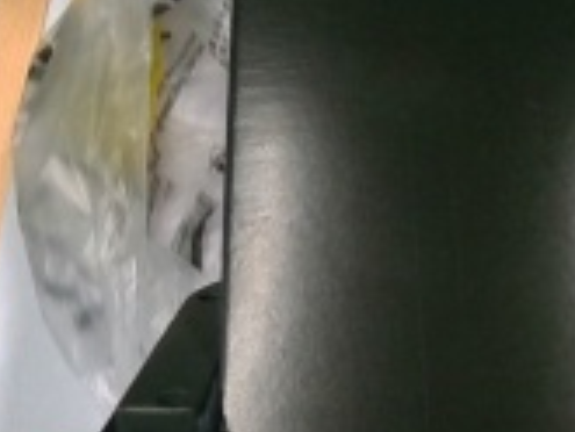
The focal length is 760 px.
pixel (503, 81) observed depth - 8 centimetres
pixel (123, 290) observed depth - 24 centimetres
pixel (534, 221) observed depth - 7 centimetres
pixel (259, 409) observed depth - 7 centimetres
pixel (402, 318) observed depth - 7 centimetres
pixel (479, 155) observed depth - 8 centimetres
